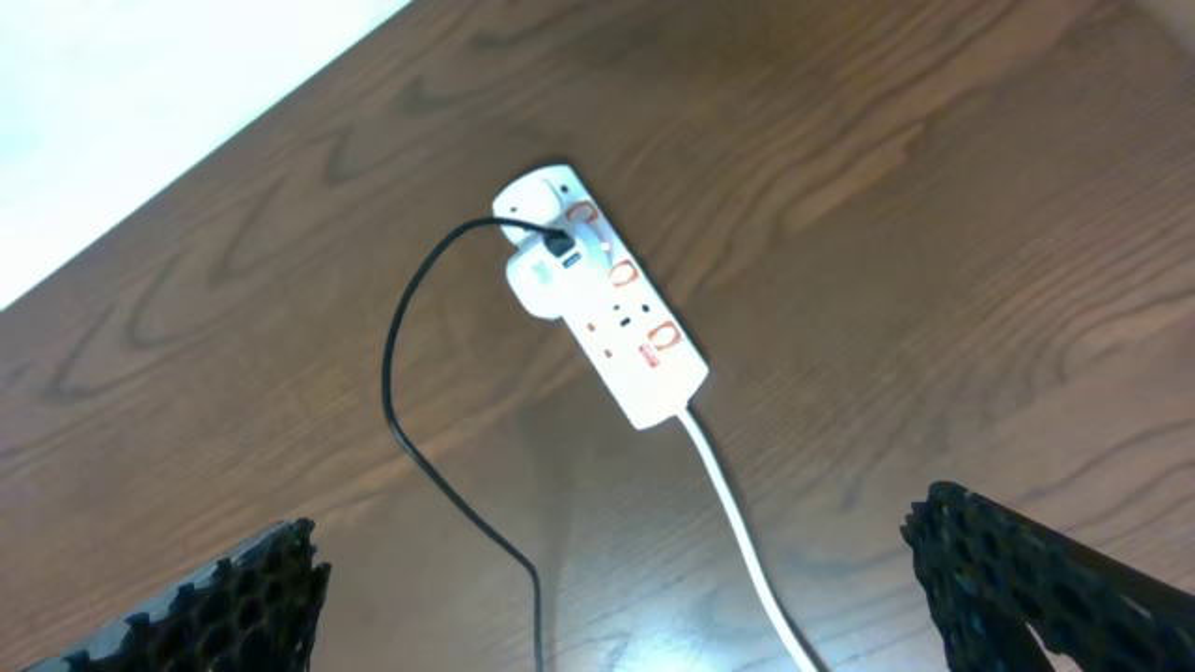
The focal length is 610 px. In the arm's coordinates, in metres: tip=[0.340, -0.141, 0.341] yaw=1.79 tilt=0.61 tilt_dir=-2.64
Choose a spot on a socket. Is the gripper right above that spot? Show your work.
Socket: pixel (590, 290)
Where the gripper would land: (687, 454)
Error right in the image ≈ -0.062 m
Error up in the image ≈ 0.112 m
Image right, in the arm's axes = (cos(yaw), sin(yaw)) = (cos(1.79), sin(1.79)) = (-0.217, 0.976)
Image up, in the arm's axes = (-sin(yaw), cos(yaw)) = (-0.976, -0.217)
Move = error right · image right + error up · image up = -0.062 · (-0.217, 0.976) + 0.112 · (-0.976, -0.217) = (-0.096, -0.085) m
Goal = tip + move = (0.340, -0.141) + (-0.096, -0.085) = (0.244, -0.226) m
Distance to move = √((-0.096)² + (-0.085)²) = 0.128 m
Lined up (within 0.02 m)? 0.128 ≥ 0.02, so no
